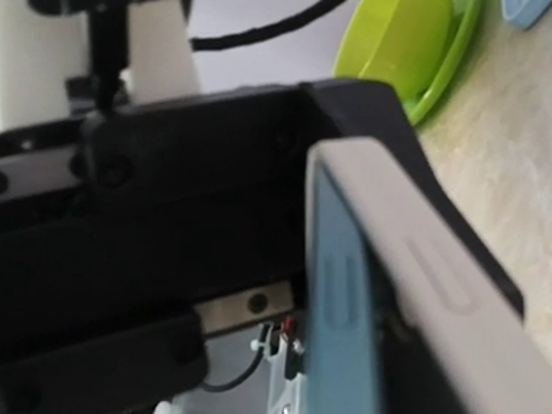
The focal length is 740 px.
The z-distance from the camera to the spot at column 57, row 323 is 16.1 centimeters.
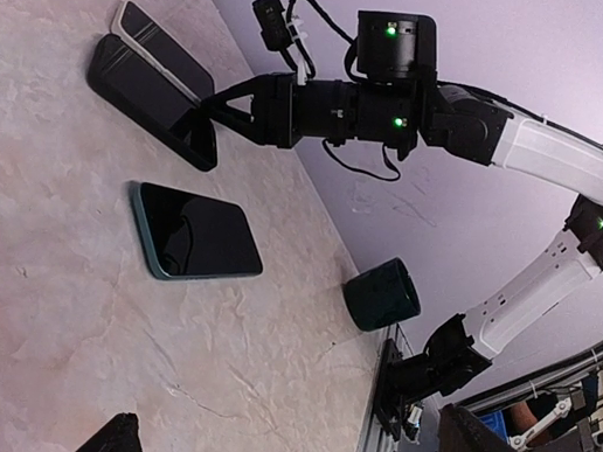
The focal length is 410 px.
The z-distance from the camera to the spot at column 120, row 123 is 29.2 centimeters.
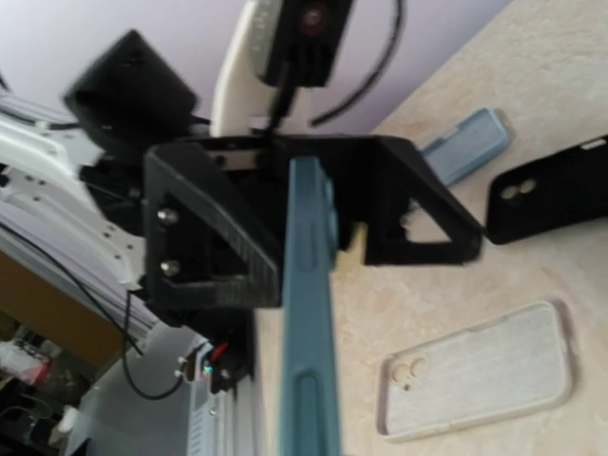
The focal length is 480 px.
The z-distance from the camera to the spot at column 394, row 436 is 34.4 centimeters.
